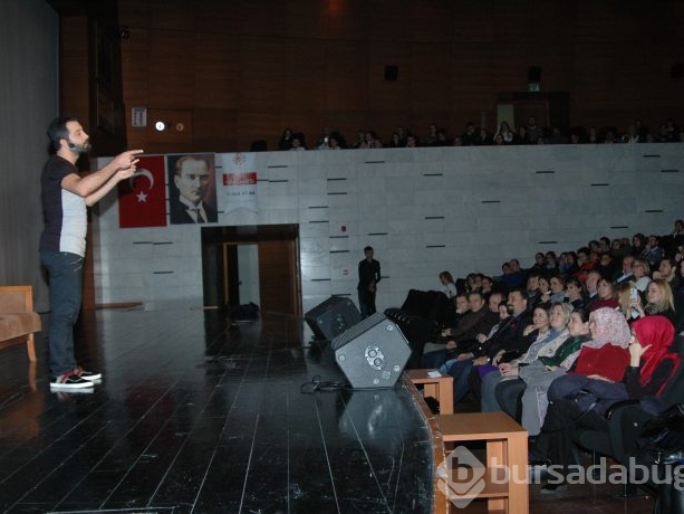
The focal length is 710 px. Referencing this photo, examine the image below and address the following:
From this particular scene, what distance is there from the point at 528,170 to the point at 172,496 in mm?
11932

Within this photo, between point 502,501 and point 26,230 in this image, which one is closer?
point 502,501

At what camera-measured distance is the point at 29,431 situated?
122 inches

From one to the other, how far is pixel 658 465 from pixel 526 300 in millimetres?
3094

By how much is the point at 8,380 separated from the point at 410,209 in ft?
31.1

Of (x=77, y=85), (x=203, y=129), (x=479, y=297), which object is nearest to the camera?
(x=479, y=297)

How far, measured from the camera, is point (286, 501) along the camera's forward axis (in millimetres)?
2226

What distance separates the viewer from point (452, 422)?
3.44 metres

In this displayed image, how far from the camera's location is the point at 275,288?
16.0 m

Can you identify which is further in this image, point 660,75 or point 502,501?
point 660,75

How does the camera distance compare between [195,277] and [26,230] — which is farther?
[195,277]

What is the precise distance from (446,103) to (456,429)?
12.6 meters

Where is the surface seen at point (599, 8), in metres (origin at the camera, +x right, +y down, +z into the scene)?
(5.53, -5.33, 15.07)

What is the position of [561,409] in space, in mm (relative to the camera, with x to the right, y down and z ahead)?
(1228, 851, 3925)

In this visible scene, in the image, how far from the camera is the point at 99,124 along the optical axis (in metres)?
11.3

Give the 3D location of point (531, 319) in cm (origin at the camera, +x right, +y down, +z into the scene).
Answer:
(158, 52, 586)

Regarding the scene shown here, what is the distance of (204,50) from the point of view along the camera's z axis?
14463 mm

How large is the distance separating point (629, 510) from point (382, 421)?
4.58ft

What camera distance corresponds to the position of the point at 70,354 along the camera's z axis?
4.03 m

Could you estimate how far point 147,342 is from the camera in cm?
669

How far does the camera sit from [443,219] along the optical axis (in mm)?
13204

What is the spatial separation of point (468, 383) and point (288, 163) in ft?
27.1

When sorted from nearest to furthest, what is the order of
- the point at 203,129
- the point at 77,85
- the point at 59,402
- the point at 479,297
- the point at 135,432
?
1. the point at 135,432
2. the point at 59,402
3. the point at 479,297
4. the point at 77,85
5. the point at 203,129
